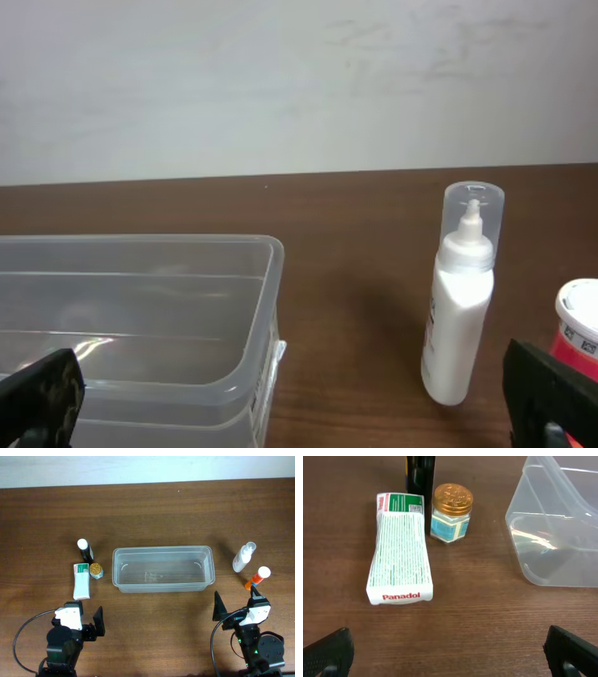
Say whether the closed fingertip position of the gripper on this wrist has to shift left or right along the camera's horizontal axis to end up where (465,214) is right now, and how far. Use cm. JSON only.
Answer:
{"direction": "right", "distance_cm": 9.7}

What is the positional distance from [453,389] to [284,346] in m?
0.123

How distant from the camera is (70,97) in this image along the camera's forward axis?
596mm

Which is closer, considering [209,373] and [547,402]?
[547,402]

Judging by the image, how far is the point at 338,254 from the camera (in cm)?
43.4

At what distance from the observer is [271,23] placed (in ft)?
1.739

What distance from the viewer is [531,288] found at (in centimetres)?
37.2

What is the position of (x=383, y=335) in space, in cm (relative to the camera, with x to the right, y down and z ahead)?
(6.7, 9.0, 33.0)

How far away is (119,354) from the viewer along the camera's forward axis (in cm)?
32.3

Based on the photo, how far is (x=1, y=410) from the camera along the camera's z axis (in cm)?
6.5

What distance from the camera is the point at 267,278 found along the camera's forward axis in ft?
0.789

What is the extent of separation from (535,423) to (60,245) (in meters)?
0.315

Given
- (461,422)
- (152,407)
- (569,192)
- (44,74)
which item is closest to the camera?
(152,407)

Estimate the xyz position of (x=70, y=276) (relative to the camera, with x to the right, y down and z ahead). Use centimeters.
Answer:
(-18.1, 4.2, 30.7)

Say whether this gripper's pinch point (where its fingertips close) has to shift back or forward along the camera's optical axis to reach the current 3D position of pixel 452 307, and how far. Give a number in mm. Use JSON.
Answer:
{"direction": "forward", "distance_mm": 135}

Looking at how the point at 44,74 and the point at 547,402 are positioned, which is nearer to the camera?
the point at 547,402

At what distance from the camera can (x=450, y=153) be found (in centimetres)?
60.5

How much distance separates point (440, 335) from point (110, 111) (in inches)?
22.44

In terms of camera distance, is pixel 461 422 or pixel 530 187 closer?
pixel 461 422

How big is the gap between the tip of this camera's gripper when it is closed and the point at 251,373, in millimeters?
99

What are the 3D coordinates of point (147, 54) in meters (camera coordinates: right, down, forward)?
(-0.215, -0.240, 0.558)

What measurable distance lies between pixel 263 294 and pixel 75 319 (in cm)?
20.3

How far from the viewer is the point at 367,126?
1.940 feet

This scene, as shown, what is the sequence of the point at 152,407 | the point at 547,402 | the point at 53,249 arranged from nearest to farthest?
the point at 547,402 → the point at 152,407 → the point at 53,249

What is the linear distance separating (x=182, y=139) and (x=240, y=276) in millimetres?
394

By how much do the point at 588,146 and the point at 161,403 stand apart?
0.649 meters

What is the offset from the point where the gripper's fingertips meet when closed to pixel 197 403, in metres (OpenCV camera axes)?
(-0.039, 0.045, 0.080)
